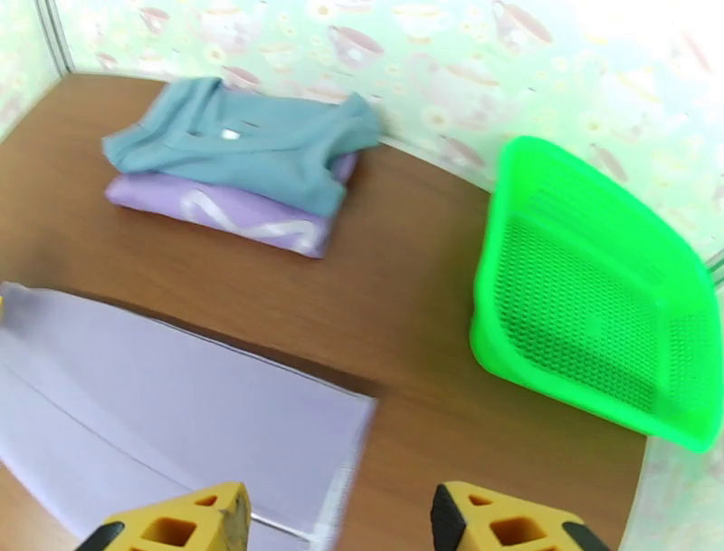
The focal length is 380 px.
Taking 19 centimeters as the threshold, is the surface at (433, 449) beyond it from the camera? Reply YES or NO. YES
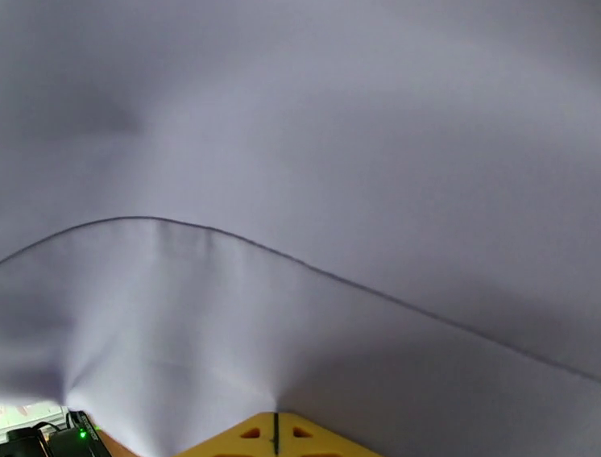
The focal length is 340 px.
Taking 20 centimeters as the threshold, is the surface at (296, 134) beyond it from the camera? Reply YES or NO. NO
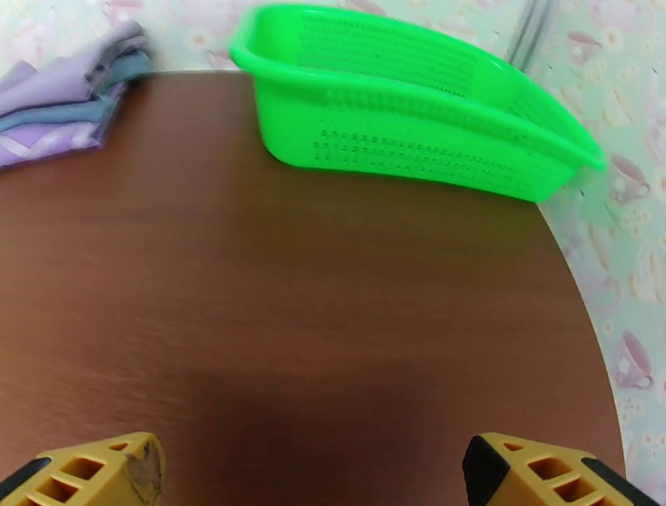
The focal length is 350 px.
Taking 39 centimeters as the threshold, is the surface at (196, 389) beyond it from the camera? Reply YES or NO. NO
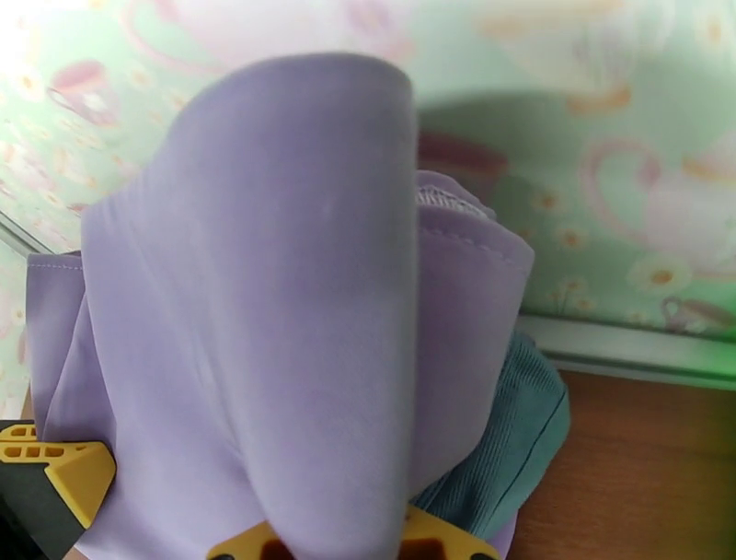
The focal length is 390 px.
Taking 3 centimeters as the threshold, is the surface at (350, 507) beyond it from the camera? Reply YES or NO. YES
